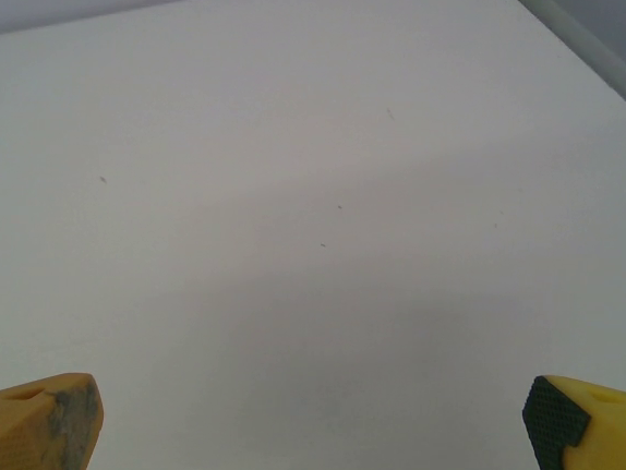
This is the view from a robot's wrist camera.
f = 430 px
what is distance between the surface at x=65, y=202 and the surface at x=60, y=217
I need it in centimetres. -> 1.3
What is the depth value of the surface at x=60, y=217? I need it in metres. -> 0.264
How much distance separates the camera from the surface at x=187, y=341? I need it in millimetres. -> 208
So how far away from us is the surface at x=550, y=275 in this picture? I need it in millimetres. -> 216
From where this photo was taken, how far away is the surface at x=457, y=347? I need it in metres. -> 0.197
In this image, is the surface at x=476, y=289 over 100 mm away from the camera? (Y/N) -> Y.
